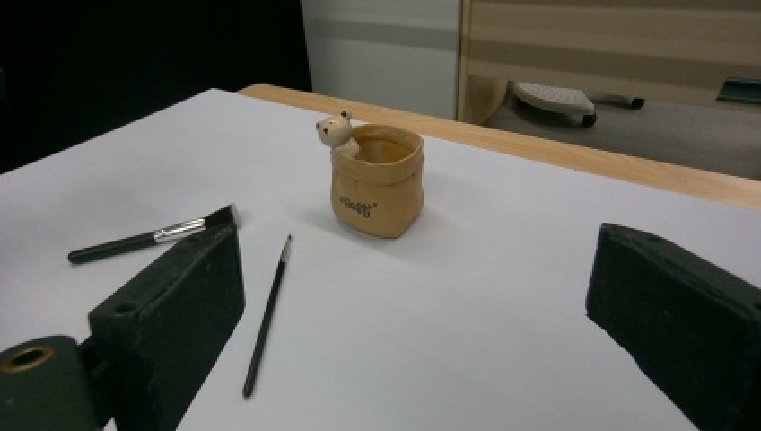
Is the width of the tan bear cup seen at [376, 189] above 7 inches? (yes/no)
No

Distance from the tan bear cup seen at [376, 189] to the makeup brush seen at [223, 216], in inches? Round it.
The distance is about 6 inches.

Depth estimate for the makeup brush seen at [223, 216], please. (in inches) Round it.
I'd estimate 14 inches.

